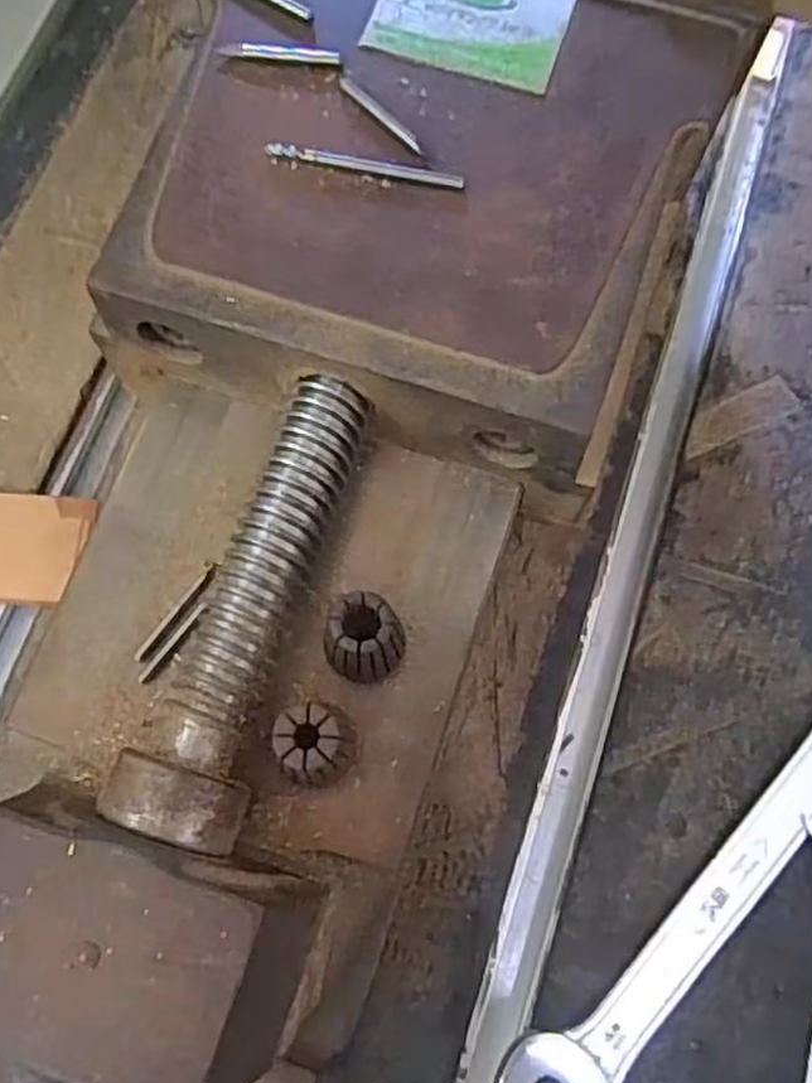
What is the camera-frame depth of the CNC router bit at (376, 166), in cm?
20.1
